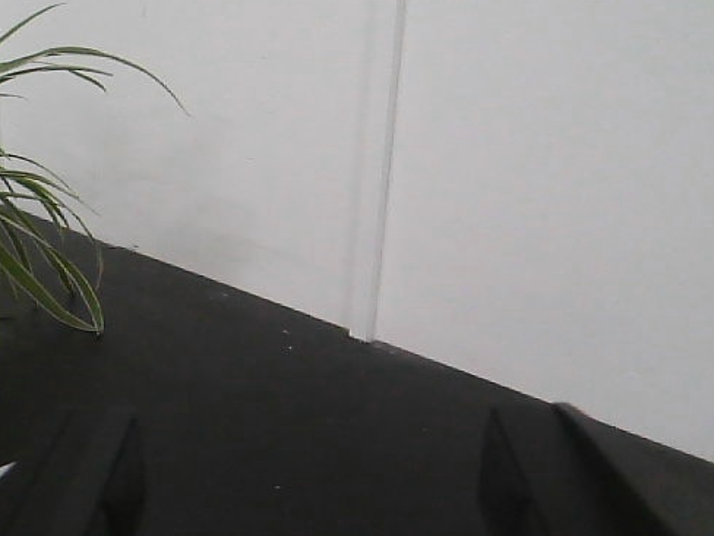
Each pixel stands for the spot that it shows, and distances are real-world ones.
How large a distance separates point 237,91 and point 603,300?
1.525ft

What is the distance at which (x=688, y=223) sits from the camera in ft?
1.973

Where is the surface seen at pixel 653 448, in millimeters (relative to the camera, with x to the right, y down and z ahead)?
(258, 158, 656)

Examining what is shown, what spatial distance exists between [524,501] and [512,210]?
0.605m

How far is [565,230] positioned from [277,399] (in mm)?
301

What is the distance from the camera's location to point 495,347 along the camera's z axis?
28.61 inches

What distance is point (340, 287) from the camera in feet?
2.689

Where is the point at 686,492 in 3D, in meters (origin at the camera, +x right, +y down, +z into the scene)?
(0.038, 0.026, 0.087)

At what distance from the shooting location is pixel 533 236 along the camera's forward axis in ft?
2.222

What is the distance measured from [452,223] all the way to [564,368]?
17.2 centimetres

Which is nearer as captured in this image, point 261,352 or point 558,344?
point 558,344

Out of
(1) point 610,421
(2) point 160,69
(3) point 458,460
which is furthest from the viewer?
(2) point 160,69

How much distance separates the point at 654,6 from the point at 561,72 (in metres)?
0.085

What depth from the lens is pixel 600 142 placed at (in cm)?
62.5

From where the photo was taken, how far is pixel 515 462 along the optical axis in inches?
3.91

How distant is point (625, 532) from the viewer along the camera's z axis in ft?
0.285

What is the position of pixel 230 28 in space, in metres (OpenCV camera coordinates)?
(-0.146, -0.276, 0.823)

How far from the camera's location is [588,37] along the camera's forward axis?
610mm

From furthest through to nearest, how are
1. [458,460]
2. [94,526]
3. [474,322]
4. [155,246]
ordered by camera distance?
1. [155,246]
2. [474,322]
3. [458,460]
4. [94,526]

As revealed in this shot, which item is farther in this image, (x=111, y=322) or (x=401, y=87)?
(x=111, y=322)

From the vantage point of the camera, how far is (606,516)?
9.2 cm

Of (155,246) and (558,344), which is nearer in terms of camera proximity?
(558,344)

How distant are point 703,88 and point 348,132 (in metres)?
0.333
